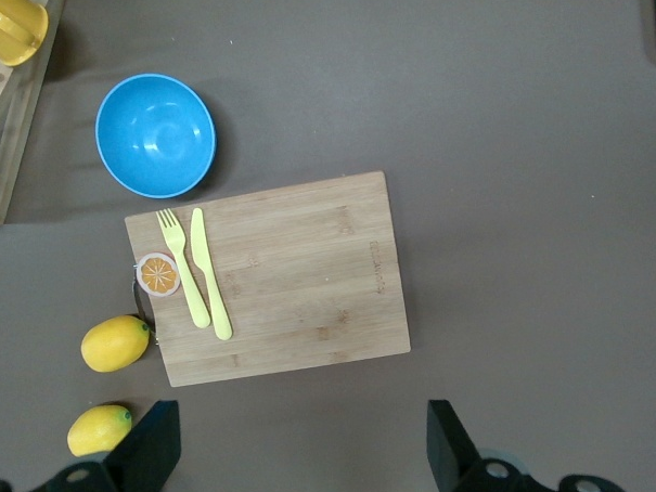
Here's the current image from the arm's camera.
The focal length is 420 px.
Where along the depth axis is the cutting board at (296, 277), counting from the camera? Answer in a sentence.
The z-distance from the camera to the cutting board at (296, 277) is 53.3 centimetres.
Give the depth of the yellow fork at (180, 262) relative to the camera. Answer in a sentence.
The distance between the lens and the yellow fork at (180, 262) is 52.9 centimetres.
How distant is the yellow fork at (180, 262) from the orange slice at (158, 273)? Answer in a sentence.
As the crow flies, the orange slice at (158, 273) to the yellow fork at (180, 262) is 3.4 centimetres.
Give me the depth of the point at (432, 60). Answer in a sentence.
Along the camera's viewing axis, the point at (432, 60) is 49.3 centimetres out.
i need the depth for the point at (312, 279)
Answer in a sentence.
The scene depth at the point at (312, 279) is 53.3 centimetres.
